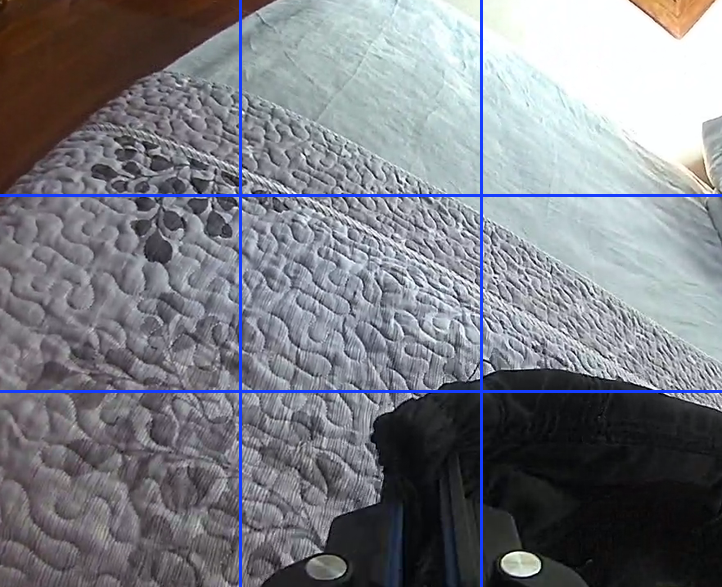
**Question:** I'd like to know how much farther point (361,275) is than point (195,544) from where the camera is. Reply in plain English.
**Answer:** About 20.5cm.

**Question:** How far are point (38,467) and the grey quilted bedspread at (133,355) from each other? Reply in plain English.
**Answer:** Straight line: 9.5cm.

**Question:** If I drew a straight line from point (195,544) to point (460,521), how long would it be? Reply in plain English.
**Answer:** Straight line: 20.4cm.

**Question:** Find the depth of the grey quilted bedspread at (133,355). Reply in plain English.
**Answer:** Roughly 29.5cm from the viewpoint.

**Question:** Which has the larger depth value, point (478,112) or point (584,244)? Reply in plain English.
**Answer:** Point (478,112) is deeper.

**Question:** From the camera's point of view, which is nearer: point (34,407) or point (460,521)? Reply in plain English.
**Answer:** Closer: point (460,521)

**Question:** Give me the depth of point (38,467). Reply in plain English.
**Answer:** I'd estimate 22.9cm.

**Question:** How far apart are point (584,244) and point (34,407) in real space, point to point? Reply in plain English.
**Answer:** It's about 73.5cm.

